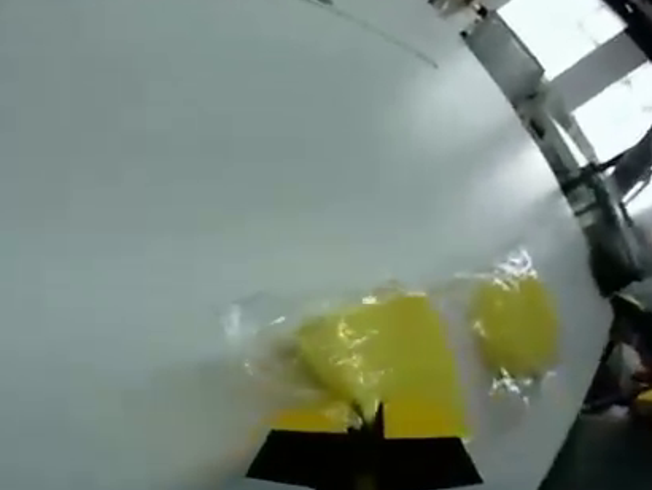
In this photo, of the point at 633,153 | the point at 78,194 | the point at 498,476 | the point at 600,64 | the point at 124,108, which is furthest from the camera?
the point at 600,64

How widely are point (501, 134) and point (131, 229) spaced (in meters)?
0.602

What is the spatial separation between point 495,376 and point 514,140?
530mm

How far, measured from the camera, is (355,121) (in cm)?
25.8

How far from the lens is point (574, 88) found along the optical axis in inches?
117.88

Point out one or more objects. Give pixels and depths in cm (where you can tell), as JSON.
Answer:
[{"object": "yellow squarish block", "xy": [374, 347]}, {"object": "rounder yellow block", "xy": [512, 323], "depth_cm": 21.1}, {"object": "white table", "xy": [159, 115], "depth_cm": 15.8}]

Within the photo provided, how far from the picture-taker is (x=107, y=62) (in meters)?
0.147

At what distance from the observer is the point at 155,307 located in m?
0.123

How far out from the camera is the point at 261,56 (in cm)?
22.7

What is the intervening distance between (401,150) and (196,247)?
0.201m

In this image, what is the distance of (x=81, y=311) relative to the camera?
10.4 cm

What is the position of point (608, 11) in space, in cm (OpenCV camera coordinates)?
(344.8, -298.9, 229.6)

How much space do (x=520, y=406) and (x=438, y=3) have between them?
11.246 feet

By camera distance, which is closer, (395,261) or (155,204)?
(155,204)

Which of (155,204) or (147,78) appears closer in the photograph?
(155,204)

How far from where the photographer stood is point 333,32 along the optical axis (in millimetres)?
314

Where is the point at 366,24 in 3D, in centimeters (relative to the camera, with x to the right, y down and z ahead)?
(4.7, -30.0, 38.6)

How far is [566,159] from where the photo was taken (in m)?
1.650
